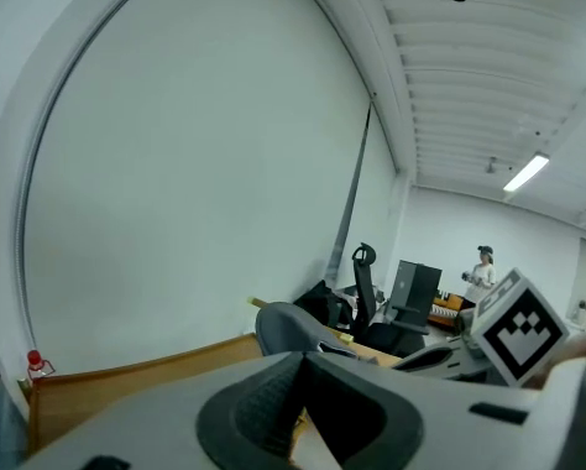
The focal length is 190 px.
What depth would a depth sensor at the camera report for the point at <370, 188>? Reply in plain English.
It's roughly 1.97 metres from the lens.

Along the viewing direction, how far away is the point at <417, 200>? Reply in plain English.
About 3.56 metres.

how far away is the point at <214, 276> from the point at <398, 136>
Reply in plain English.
Around 2.74 metres, point to point.

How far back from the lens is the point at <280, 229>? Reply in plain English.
Roughly 0.94 metres.

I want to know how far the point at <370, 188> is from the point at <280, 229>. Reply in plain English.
My estimate is 1.46 metres.

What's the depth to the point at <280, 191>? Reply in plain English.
0.89 metres, roughly.

